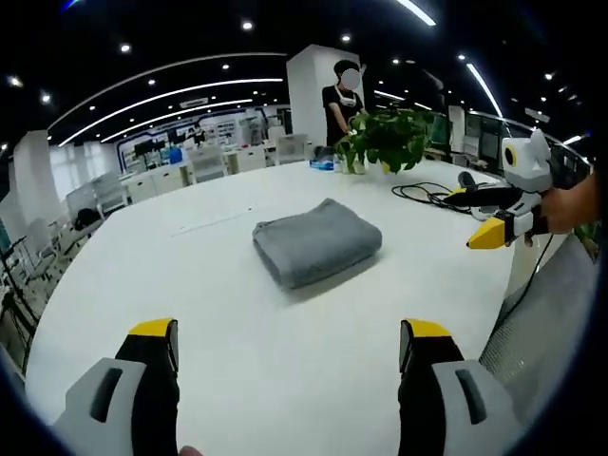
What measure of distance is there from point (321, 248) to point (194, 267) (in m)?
0.239

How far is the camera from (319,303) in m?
0.258

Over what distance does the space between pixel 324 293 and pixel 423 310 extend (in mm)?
145

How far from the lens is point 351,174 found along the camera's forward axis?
0.878 m

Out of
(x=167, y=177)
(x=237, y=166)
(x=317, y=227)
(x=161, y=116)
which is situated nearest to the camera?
(x=317, y=227)

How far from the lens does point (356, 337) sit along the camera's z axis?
0.673 ft

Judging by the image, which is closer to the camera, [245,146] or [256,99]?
[245,146]

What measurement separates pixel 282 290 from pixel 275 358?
0.111m

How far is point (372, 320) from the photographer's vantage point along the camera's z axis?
22.3cm

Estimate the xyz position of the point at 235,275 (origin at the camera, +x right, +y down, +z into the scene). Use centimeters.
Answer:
(-10.5, 7.2, 31.8)

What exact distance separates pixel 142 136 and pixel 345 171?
22.115ft

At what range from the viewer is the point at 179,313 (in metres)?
0.244

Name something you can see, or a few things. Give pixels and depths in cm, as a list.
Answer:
- potted plant (385, 138): 61.9 cm
- white table (190, 323): 22.9 cm
- grey towel (316, 242): 31.8 cm

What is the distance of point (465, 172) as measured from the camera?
0.615 m

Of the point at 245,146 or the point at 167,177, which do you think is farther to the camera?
the point at 245,146

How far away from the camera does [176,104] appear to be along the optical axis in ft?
14.096

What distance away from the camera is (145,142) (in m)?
3.940

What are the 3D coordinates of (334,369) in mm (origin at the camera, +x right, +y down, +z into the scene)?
(38, 142, 173)
